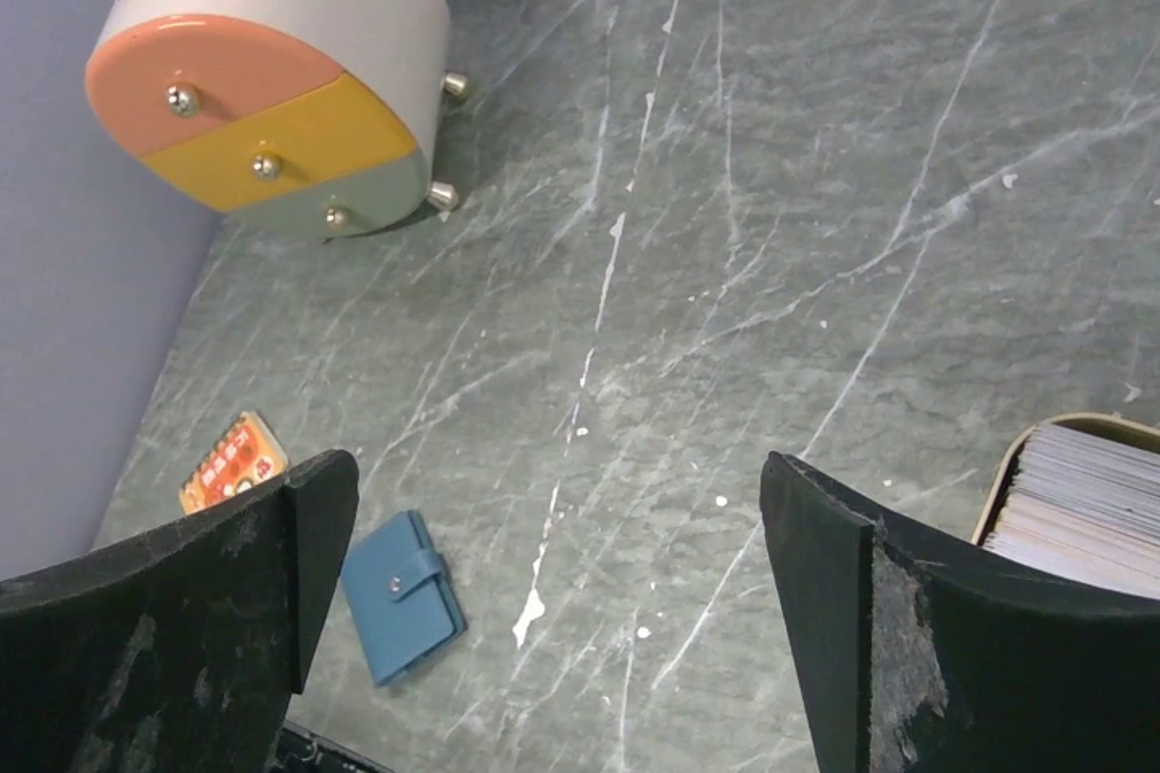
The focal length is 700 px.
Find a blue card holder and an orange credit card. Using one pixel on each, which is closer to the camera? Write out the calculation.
Blue card holder: pixel (397, 583), depth ~ 50.4 cm
Orange credit card: pixel (245, 459), depth ~ 62.3 cm
Compare the depths: 50.4 < 62.3
Answer: blue card holder
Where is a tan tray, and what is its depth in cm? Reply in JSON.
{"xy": [1126, 434], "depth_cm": 32.1}
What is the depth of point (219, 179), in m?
0.567
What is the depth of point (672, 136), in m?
0.551
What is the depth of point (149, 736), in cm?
8.0
